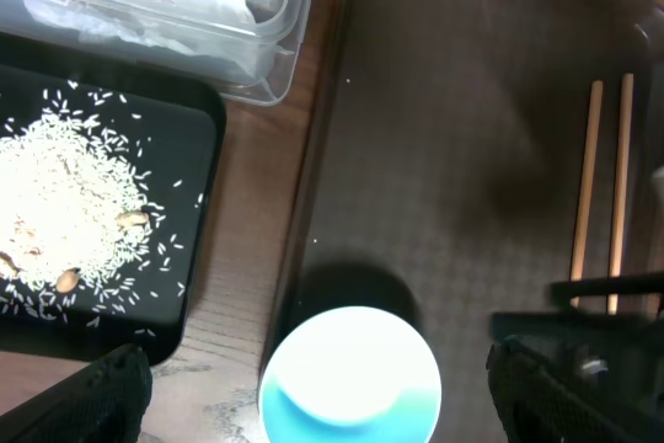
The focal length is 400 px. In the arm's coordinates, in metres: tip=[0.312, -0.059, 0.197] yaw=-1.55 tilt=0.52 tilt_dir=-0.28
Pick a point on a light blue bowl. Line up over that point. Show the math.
Light blue bowl: pixel (355, 357)
Where the gripper would land: (269, 278)
Gap right in the picture ≈ 0.064 m
Gap up in the picture ≈ -0.057 m
Picture right, in the arm's axes = (cos(yaw), sin(yaw)) = (cos(-1.55), sin(-1.55)) = (0.021, -1.000)
Picture up, in the arm's axes = (-sin(yaw), cos(yaw)) = (1.000, 0.021)
Move = gap right × picture right + gap up × picture up = 0.064 × (0.021, -1.000) + (-0.057) × (1.000, 0.021) = (-0.056, -0.065) m
New position = tip + move = (0.312, -0.059) + (-0.056, -0.065) = (0.256, -0.124) m
Length of the move = √((-0.056)² + (-0.065)²) = 0.086 m
Lined up before moving (within 0.02 m)? 0.086 ≥ 0.02, so no
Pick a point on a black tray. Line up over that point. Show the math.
Black tray: pixel (434, 217)
Where the gripper would land: (269, 278)
Gap right in the picture ≈ 0.130 m
Gap up in the picture ≈ 0.048 m
Picture right, in the arm's axes = (cos(yaw), sin(yaw)) = (cos(-1.55), sin(-1.55)) = (0.021, -1.000)
Picture up, in the arm's axes = (-sin(yaw), cos(yaw)) = (1.000, 0.021)
Move = gap right × picture right + gap up × picture up = 0.130 × (0.021, -1.000) + 0.048 × (1.000, 0.021) = (0.051, -0.129) m
New position = tip + move = (0.312, -0.059) + (0.051, -0.129) = (0.363, -0.188) m
Length of the move = √(0.051² + (-0.129)²) = 0.139 m
Lined up before moving (within 0.02 m)? 0.139 ≥ 0.02, so no
